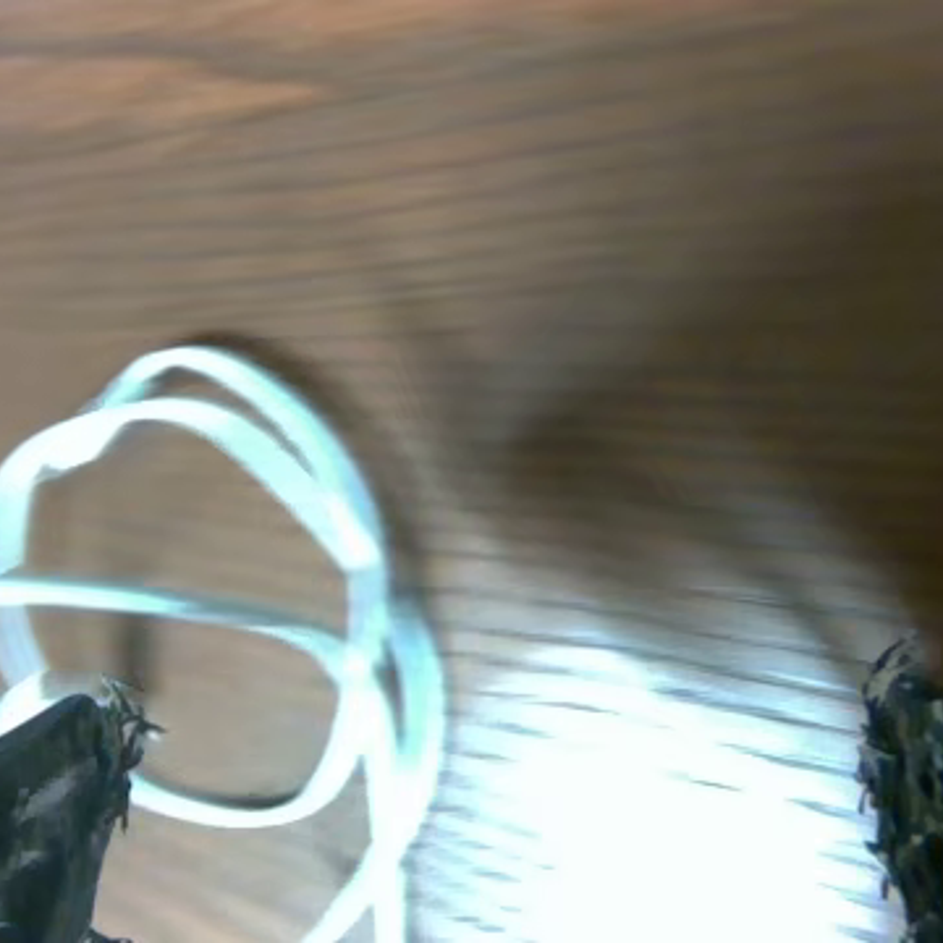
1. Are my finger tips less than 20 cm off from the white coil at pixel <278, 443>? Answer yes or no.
yes
